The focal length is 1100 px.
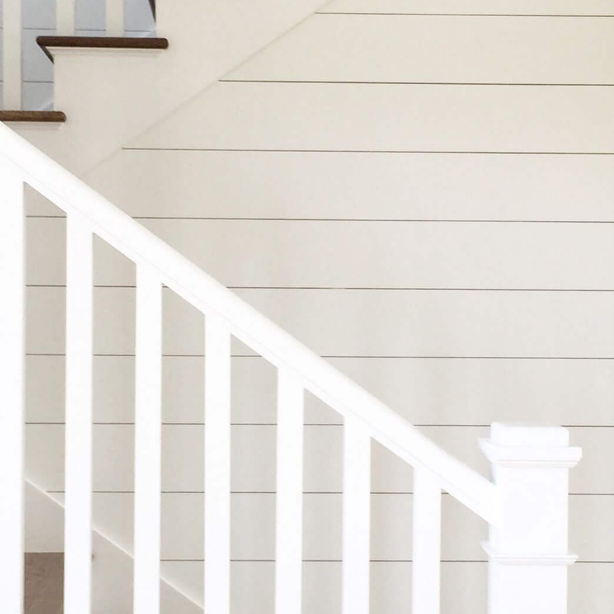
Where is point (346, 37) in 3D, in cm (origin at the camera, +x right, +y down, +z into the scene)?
(9, -60, 248)

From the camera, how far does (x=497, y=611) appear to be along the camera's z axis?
65.8 inches

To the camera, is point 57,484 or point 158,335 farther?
point 57,484

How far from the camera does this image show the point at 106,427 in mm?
2490

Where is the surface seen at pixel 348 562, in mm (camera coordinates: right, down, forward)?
(64, 396, 1682)

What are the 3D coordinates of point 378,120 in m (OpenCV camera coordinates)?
(0.16, -0.42, 2.49)

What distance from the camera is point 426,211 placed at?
2.50 meters

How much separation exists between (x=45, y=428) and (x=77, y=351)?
2.90 ft

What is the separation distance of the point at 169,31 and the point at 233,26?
0.14 meters

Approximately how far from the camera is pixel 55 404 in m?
2.47

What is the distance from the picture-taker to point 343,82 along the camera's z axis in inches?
97.8

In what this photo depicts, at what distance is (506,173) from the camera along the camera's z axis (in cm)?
249

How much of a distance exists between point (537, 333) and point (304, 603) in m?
0.81

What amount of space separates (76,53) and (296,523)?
4.21ft

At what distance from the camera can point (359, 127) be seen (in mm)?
2489

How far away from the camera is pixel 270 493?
8.20 ft

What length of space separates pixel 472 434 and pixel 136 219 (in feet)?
2.98

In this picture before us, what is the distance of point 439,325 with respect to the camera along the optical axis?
2501 mm

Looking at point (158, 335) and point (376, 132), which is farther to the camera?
point (376, 132)

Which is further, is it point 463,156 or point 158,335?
point 463,156

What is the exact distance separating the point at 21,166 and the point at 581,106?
1354 millimetres
